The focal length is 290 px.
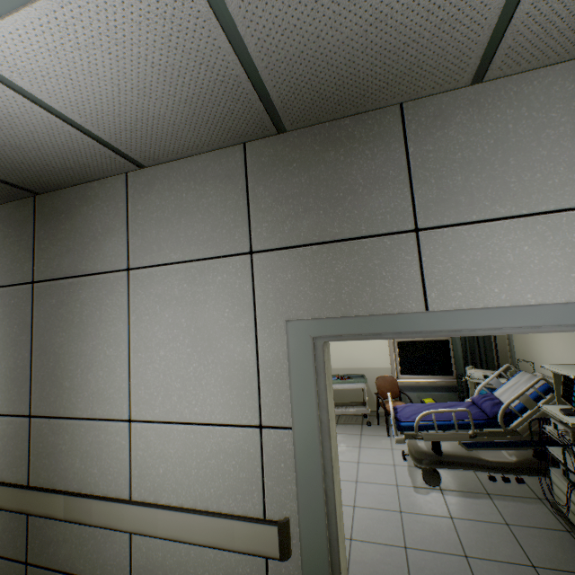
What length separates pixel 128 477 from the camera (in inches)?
72.7

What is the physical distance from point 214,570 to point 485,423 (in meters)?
3.26

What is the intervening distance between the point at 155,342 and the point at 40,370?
105 cm

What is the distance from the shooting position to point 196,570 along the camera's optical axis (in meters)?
1.67

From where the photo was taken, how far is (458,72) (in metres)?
1.34

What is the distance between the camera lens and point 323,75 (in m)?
1.31

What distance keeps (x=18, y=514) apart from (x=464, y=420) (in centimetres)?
427

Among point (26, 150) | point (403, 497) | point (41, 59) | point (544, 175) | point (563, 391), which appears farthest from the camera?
point (403, 497)

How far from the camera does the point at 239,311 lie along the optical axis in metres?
1.72

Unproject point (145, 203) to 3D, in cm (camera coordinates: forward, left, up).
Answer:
(198, 98, 58)

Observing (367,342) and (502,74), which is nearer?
(502,74)

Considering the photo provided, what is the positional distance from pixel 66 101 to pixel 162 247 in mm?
853

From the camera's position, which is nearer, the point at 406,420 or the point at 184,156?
the point at 184,156

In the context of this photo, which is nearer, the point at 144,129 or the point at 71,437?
the point at 144,129

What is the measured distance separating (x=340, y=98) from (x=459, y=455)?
417 centimetres

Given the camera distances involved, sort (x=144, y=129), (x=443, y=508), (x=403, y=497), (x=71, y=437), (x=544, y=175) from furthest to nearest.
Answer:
(x=403, y=497) → (x=443, y=508) → (x=71, y=437) → (x=144, y=129) → (x=544, y=175)

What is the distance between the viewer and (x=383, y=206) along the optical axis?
153cm

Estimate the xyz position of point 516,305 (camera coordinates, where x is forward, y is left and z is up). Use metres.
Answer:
(1.32, -1.05, -0.08)

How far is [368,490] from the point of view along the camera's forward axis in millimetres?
3564

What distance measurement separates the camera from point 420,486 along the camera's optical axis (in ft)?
11.8

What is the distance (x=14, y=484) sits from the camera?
206cm

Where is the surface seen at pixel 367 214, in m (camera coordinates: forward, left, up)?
(1.55, -0.43, 0.39)

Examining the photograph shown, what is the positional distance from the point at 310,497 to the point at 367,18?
2.13 meters
